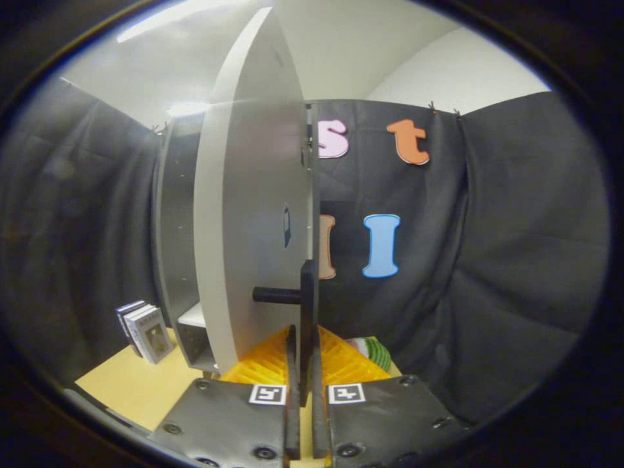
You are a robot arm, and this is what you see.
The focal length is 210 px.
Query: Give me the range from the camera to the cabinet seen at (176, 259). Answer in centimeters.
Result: About 47.5 cm
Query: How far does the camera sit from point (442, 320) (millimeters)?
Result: About 752 mm
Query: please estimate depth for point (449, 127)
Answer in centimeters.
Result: About 67.6 cm
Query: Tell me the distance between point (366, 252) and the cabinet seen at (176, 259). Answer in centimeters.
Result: About 66.0 cm
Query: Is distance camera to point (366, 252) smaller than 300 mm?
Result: No
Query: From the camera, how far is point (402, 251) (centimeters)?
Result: About 78.2 cm
